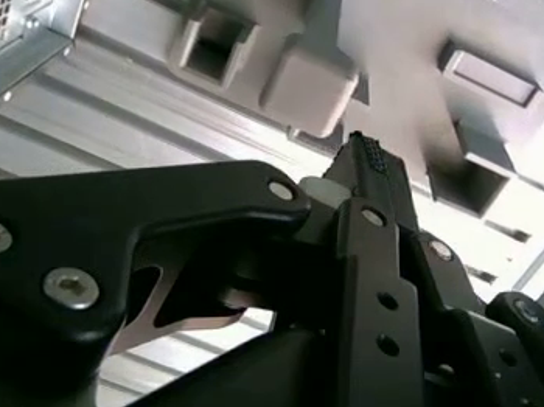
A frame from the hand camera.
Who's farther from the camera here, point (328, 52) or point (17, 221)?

point (328, 52)

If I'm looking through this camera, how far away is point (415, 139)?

372 millimeters

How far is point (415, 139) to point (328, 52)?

169 millimeters

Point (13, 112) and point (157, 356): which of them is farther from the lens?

point (157, 356)

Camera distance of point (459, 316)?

101 millimeters

